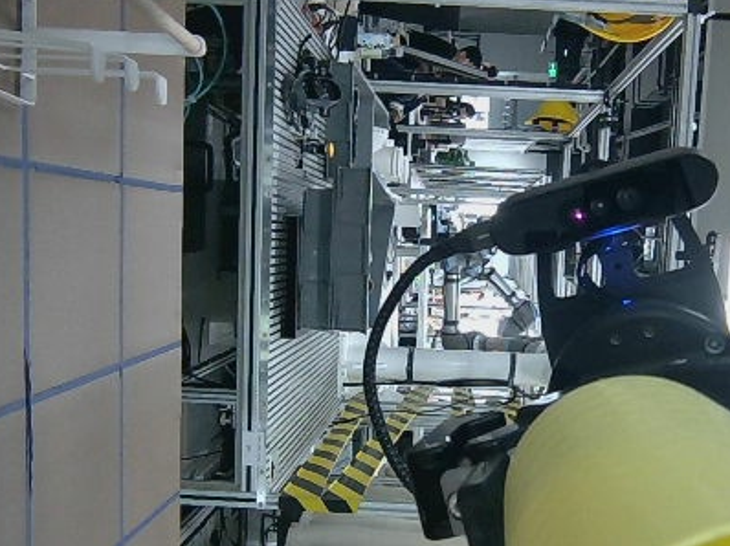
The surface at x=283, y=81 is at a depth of 2.03 m.
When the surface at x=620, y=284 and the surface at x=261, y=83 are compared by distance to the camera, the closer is the surface at x=620, y=284.
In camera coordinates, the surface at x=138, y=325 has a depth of 1.19 m.
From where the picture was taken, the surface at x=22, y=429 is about 0.89 m away.
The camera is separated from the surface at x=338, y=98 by 2.30 m.
